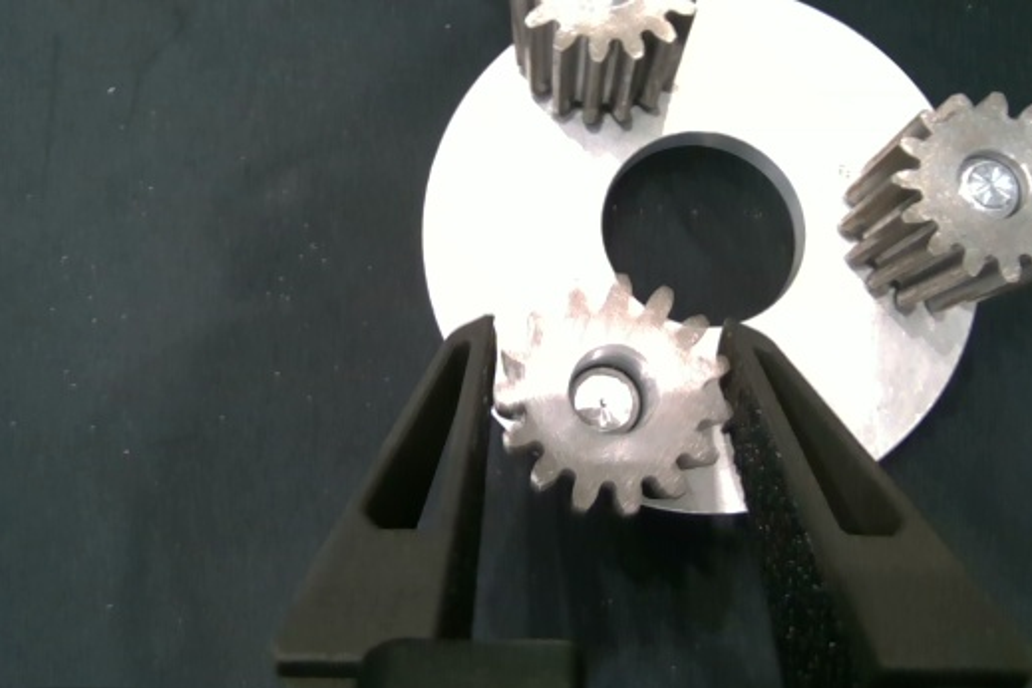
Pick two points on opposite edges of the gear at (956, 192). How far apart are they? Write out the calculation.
Actual size ≈ 4.1 cm
Endpoints: (917, 117), (1007, 288)
Size in the image = √((1007 − 917)² + (288 − 117)²) = 193 px
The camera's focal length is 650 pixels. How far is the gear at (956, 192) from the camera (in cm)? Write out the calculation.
Depth = focal length × actual size / size in the image = 650 × 4.1 / 193 = 13.8 cm
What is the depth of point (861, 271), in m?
0.157
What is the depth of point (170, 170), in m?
0.168
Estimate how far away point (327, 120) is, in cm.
17.2
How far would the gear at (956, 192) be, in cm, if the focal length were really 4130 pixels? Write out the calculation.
Depth = focal length × actual size / size in the image = 4130 × 4.1 / 193 = 87.7 cm
